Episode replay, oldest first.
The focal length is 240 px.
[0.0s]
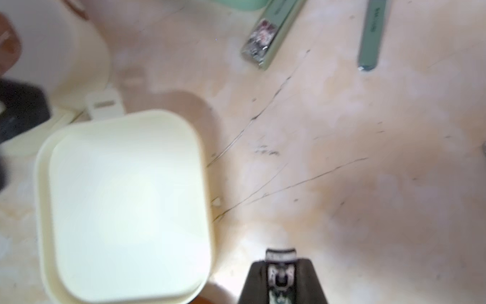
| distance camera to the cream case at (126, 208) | 17.0cm |
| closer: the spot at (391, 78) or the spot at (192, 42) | the spot at (391, 78) |
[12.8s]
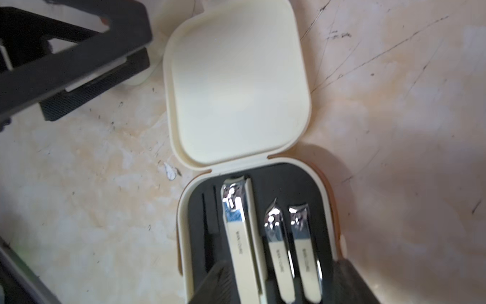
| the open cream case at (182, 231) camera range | 18.1cm |
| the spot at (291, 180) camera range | 14.9cm |
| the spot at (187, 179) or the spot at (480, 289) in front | the spot at (480, 289) |
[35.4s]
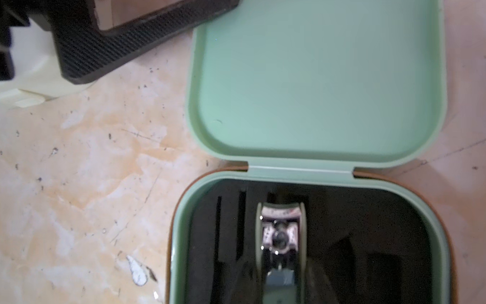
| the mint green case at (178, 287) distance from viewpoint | 12.6cm |
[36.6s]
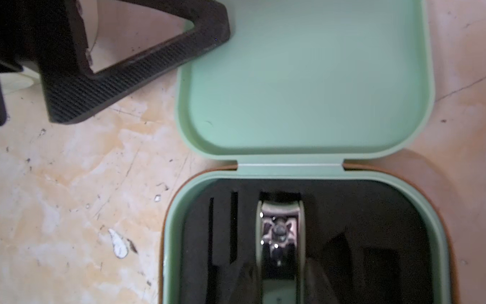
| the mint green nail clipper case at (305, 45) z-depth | 11.3cm |
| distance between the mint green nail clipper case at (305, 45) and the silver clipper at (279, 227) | 8.0cm |
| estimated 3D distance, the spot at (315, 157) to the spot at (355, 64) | 4.5cm |
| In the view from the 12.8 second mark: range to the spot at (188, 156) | 19.9cm |
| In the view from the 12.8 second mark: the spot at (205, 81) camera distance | 19.6cm |
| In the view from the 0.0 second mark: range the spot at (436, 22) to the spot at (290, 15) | 9.6cm |
